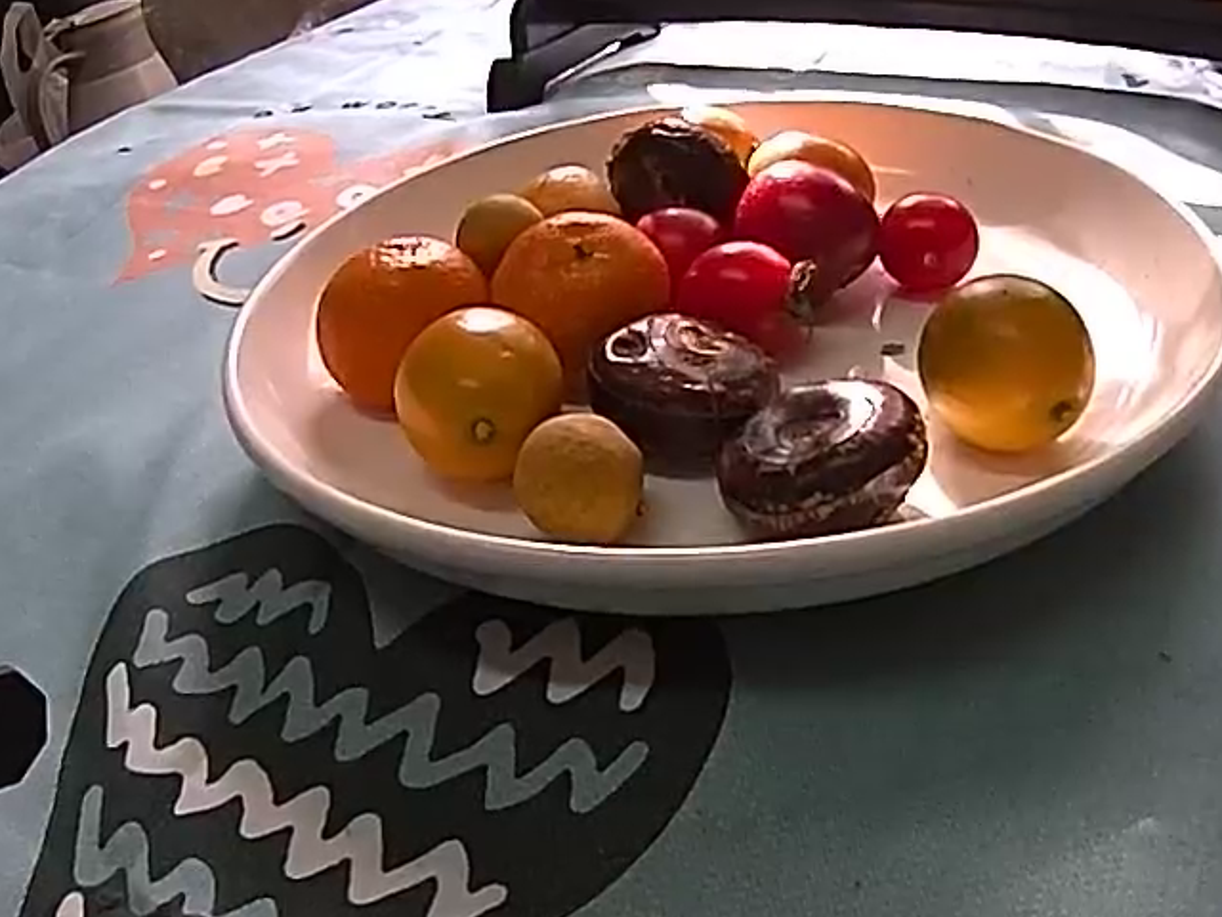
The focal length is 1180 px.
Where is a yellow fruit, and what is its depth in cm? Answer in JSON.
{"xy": [573, 469], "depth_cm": 23.1}
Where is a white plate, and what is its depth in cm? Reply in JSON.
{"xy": [1072, 218], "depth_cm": 33.5}
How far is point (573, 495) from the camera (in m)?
0.230
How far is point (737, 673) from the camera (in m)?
0.217
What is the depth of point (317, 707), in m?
0.225
